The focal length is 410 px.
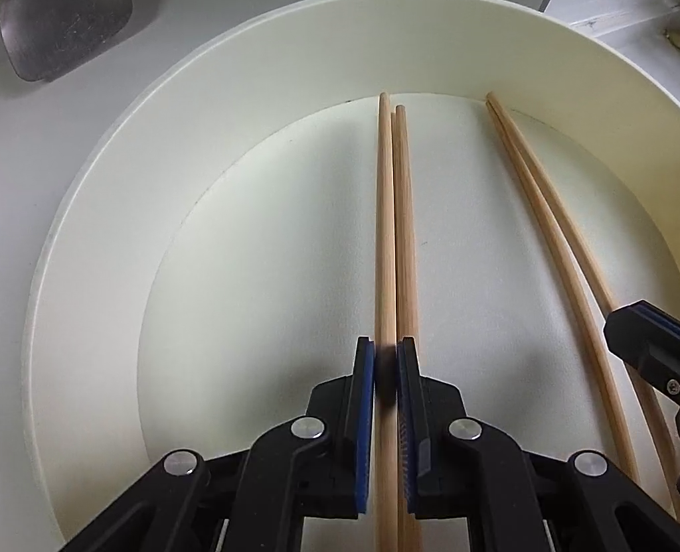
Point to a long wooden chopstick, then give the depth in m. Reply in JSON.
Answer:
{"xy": [384, 228], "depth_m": 0.155}

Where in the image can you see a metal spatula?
(58, 9)

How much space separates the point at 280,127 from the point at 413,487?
151mm

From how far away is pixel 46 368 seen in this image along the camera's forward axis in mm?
89

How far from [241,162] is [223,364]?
8.4 centimetres

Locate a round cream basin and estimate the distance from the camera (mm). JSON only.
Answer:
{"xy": [613, 62], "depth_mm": 137}

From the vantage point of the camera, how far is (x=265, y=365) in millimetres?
144

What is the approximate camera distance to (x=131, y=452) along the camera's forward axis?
121mm

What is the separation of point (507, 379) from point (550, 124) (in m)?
0.134

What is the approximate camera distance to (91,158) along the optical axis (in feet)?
0.335

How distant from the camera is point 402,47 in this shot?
156 mm

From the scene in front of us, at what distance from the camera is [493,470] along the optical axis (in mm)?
67

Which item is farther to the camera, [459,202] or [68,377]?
[459,202]

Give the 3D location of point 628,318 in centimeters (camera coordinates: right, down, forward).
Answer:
(9.8, 1.7, 11.4)

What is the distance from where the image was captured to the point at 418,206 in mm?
165

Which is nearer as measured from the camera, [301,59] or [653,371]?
[653,371]

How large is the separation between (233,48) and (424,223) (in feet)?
0.331

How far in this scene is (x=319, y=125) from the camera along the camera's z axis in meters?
0.174

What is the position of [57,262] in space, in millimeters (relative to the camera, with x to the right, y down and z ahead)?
(-81, -2, 96)

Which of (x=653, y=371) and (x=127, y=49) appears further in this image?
(x=127, y=49)
